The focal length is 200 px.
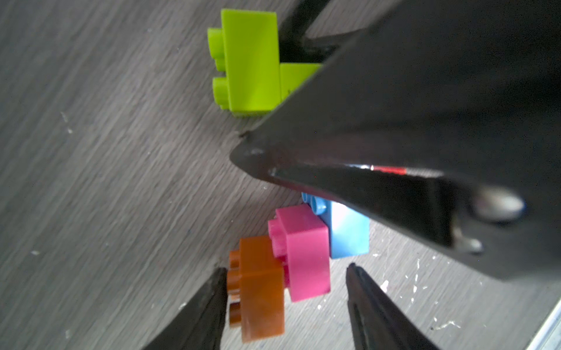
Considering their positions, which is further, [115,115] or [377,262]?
[377,262]

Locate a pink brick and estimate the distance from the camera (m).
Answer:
(303, 251), 0.082 m

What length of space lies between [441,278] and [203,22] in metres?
0.22

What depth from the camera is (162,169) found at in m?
0.10

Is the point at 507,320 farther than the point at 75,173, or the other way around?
the point at 507,320

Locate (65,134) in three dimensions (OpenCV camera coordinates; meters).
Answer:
(-0.095, -0.014, 0.085)

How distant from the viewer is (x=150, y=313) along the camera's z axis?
4.08 inches

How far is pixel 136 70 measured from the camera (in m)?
0.09

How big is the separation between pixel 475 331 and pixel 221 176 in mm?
241

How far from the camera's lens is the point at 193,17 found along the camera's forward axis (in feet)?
0.29

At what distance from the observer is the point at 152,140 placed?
0.09 meters

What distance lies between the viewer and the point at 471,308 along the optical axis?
16.1 centimetres

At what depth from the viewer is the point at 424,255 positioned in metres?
0.14

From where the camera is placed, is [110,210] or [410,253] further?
[410,253]

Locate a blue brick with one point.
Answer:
(346, 229)

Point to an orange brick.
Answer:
(261,290)

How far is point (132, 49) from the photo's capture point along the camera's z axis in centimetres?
8.6

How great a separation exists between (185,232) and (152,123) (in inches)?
2.09

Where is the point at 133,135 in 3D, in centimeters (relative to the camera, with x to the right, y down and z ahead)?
(-7.0, -1.5, 9.1)

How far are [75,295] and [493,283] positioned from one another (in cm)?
28.6
